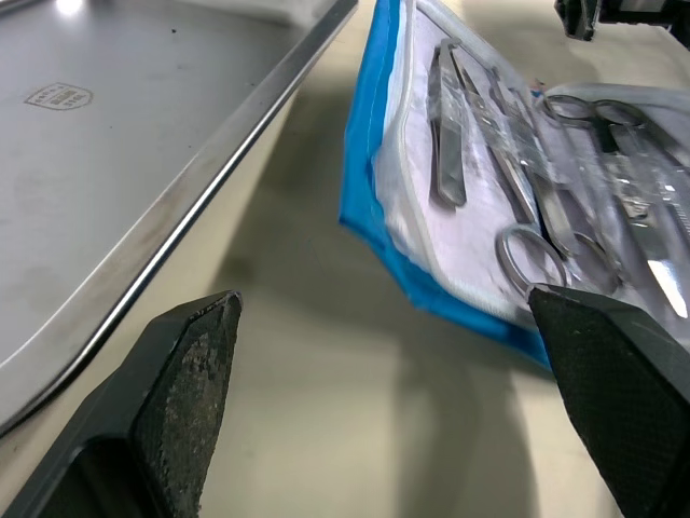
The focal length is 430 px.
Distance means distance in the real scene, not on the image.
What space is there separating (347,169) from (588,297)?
56mm

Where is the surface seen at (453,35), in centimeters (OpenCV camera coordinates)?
(4.4, -9.1, 17.1)

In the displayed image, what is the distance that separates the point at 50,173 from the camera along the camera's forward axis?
15.7cm

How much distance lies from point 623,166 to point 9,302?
20.9 centimetres

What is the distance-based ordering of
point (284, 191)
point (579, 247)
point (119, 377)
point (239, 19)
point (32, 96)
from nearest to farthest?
1. point (119, 377)
2. point (579, 247)
3. point (284, 191)
4. point (32, 96)
5. point (239, 19)

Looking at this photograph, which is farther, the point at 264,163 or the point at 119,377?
the point at 264,163

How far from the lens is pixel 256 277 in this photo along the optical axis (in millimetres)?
126

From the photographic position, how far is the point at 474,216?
116 millimetres

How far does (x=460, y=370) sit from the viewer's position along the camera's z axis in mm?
111

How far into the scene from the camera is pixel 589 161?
0.509 ft

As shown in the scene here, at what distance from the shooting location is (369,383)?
4.21 inches

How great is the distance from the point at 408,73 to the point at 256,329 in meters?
0.09

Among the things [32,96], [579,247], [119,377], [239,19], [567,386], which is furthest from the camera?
[239,19]

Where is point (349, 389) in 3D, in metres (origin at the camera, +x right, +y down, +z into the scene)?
(0.001, 0.032, 0.106)

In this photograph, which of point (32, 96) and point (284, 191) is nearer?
point (284, 191)

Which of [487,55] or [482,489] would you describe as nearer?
[482,489]

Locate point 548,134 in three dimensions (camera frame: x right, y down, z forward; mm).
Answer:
(79, -49, 164)

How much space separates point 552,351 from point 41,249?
14.7 centimetres

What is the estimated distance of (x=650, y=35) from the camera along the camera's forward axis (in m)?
0.32

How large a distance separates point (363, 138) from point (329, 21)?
19.2cm

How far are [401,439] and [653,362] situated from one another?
5.6 centimetres

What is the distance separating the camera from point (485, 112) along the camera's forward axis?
0.15 metres

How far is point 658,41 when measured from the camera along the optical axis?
0.31 meters
